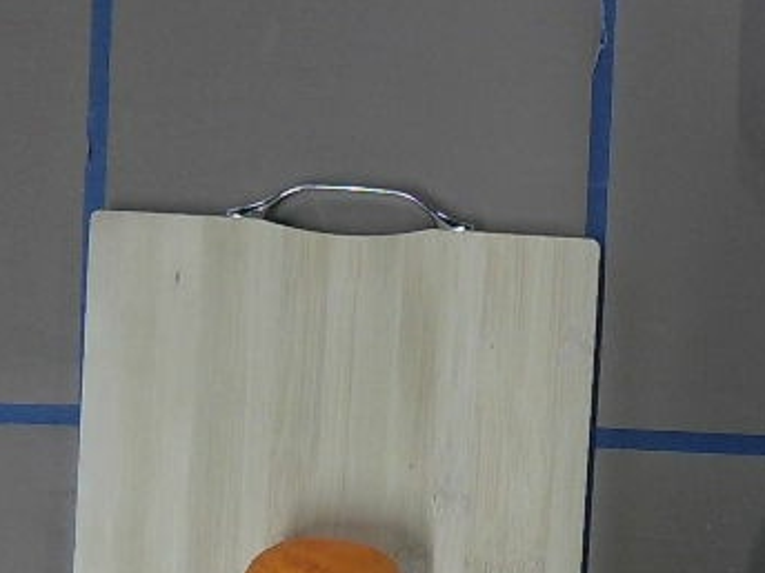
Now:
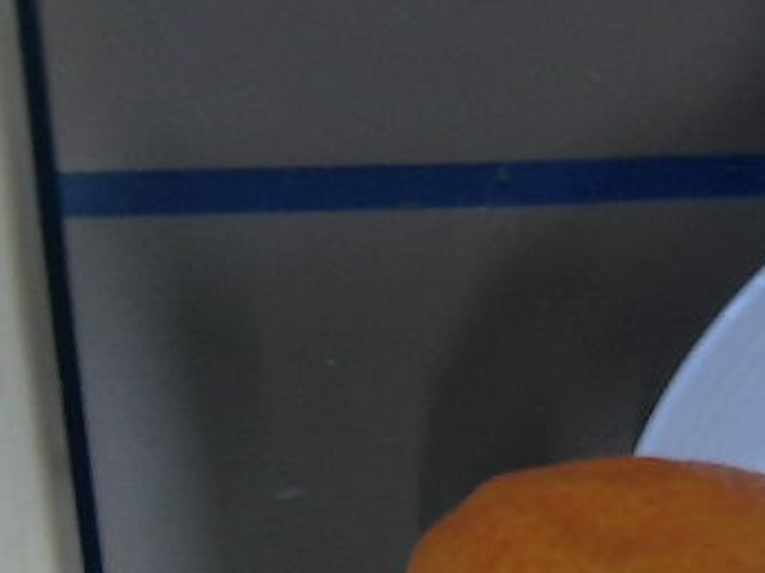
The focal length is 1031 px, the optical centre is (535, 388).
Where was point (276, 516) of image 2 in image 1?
out of view
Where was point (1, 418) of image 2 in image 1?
[562, 536]
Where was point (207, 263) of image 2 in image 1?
[659, 473]
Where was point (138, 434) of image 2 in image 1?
[615, 552]
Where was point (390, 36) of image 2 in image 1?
[752, 380]
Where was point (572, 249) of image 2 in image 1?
out of view
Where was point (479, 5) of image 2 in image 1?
out of view
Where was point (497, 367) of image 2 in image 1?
out of view
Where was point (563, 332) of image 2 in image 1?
out of view
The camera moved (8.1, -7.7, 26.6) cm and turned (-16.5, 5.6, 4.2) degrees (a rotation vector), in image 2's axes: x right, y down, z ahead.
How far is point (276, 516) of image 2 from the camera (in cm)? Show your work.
In image 1: out of view, so can't triangulate
Depth by eye ~ 24.8 cm
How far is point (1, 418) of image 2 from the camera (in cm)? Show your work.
In image 1: (562, 536)
Lens distortion: small
With the camera's turn undone = (562, 536) rotated by (16.5, -5.6, -4.2) degrees = (460, 238)
Parallax in x = 460 - 1 = 459 px
Pixels from centre = 460 - 535 = -75 px
Depth = (focal length * move right - pixels from centre * move ahead) / parallax = (1031 * 8.1 - (-75) * 26.6) / 459 = (8351.1 - (-1995)) / 459 = 10346.1 / 459 = 22.5 cm
